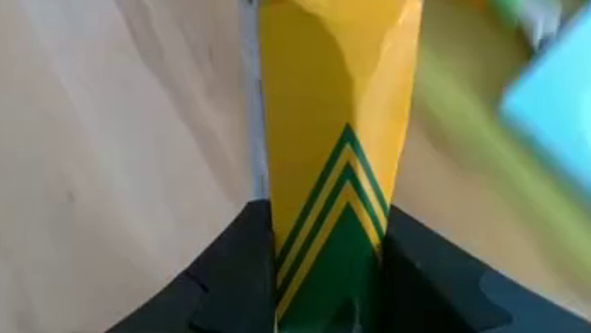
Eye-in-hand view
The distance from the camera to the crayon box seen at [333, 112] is 75 millimeters.
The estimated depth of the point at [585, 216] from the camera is 218 millimeters.
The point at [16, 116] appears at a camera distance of 209 millimeters.
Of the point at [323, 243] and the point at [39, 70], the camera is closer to the point at [323, 243].
